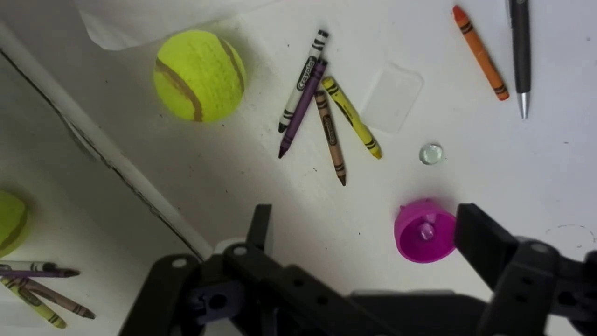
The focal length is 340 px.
In this photo, of the orange crayon near (480, 54) and the pink cup near (422, 238), the one closer to the camera is the orange crayon.
Edge to edge, the tennis ball near (201, 76) spans 6 cm.
The camera sees the purple crayon near (303, 104) at a depth of 28 cm.
The scene depth at the dark pen near (520, 46) is 26 cm.
